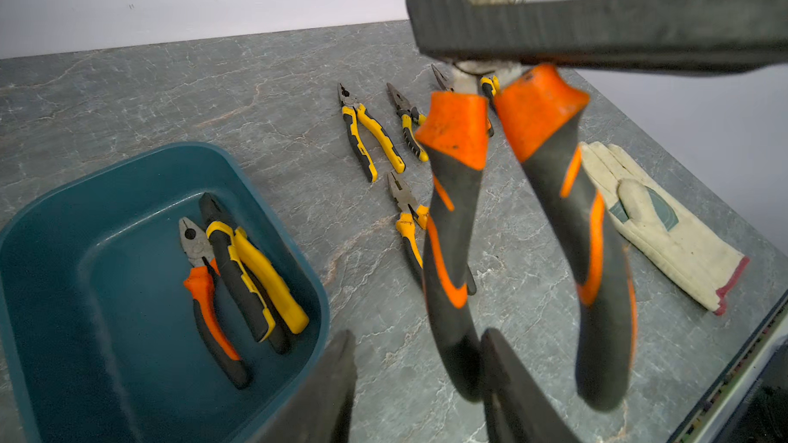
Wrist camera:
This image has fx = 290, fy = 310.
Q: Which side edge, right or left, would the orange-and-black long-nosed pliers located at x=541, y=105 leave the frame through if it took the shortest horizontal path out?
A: Right.
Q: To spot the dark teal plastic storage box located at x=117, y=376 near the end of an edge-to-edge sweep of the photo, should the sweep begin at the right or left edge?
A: Right.
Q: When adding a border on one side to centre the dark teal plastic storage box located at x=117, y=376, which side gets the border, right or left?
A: Left.
